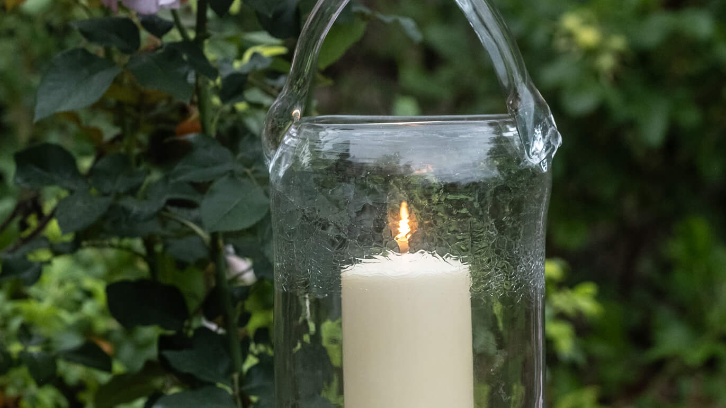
depth at the cream pillar candle (millimetres) = 997
depth at the glass handle (millimetres) = 1059
depth at the glass lantern (millimetres) = 998
depth at the point at (414, 385) (millimetres) = 997
depth at the point at (451, 274) (millimetres) = 1010
depth at the point at (121, 112) (millimetres) = 1331
the point at (313, 396) distance from viewpoint (millimetres) = 1048
direct distance the cream pillar candle at (408, 383)–the glass lantern at (410, 300) (millimetres) = 46
